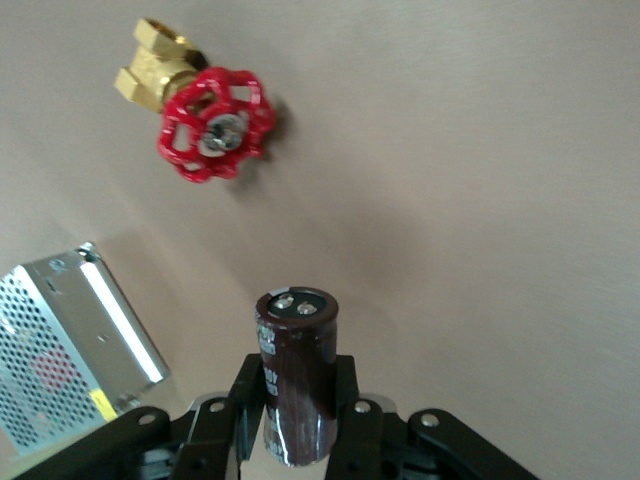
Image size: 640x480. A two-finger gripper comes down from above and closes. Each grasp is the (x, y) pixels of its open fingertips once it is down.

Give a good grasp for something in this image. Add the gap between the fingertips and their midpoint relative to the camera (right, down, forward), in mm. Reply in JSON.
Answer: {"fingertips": [[173, 81], [288, 172]], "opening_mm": 66, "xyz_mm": [-40, -51, 165]}

